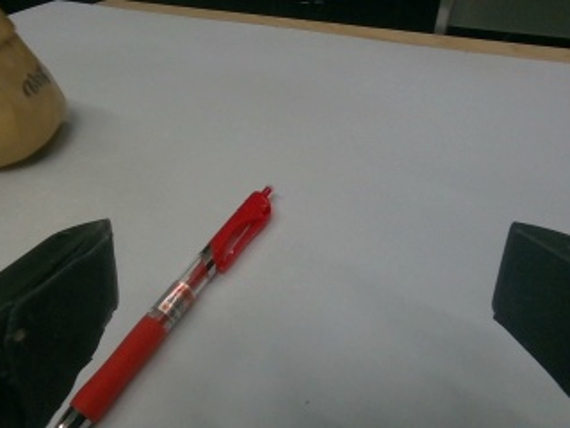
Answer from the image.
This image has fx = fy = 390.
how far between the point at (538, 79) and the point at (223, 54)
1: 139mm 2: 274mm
2

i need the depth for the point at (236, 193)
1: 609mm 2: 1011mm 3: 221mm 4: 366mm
3

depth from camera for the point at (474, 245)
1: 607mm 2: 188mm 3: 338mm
2

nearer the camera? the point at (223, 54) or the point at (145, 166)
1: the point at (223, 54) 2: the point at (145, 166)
2

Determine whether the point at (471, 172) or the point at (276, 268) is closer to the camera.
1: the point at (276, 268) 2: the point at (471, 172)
1

